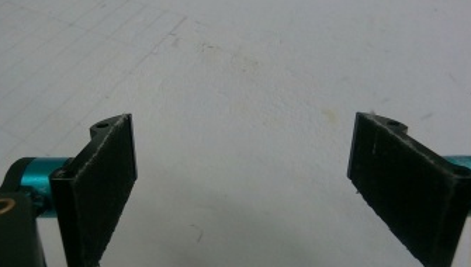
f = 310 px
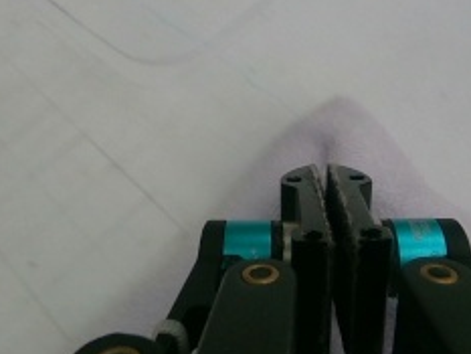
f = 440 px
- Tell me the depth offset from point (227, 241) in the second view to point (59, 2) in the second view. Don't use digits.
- twelve centimetres
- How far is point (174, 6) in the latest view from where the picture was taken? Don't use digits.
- twenty centimetres
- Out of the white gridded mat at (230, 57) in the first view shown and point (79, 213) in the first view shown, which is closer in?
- point (79, 213) in the first view shown
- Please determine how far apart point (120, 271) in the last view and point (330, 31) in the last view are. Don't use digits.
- twelve centimetres
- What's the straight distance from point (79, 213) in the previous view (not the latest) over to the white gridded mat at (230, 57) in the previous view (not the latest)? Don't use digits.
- sixteen centimetres
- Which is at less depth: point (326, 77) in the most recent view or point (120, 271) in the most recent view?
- point (120, 271) in the most recent view
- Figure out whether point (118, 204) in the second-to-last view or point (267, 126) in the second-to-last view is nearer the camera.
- point (118, 204) in the second-to-last view
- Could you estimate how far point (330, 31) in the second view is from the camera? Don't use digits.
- eighteen centimetres
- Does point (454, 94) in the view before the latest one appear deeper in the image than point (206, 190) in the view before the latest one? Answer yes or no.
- yes
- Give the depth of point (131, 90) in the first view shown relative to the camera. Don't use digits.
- nineteen centimetres
